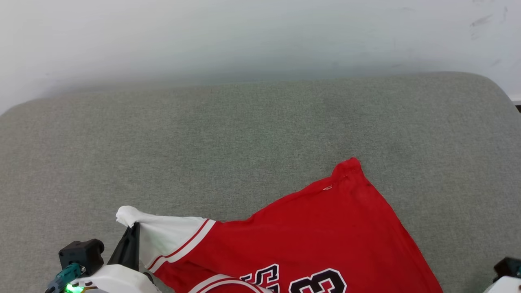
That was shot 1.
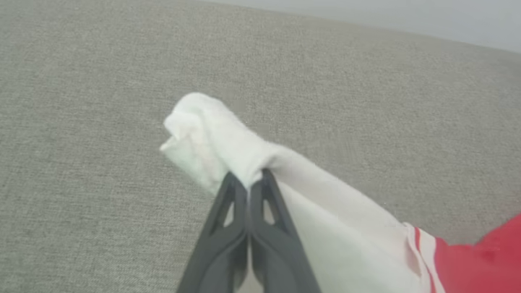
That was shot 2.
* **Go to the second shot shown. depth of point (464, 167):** 0.27 m
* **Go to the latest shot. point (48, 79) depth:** 0.28 m
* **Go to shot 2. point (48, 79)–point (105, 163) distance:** 0.10 m
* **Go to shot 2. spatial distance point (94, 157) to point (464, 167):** 0.27 m
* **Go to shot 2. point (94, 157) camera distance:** 0.23 m
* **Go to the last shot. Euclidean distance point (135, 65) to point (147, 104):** 0.06 m
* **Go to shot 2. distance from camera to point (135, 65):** 0.30 m
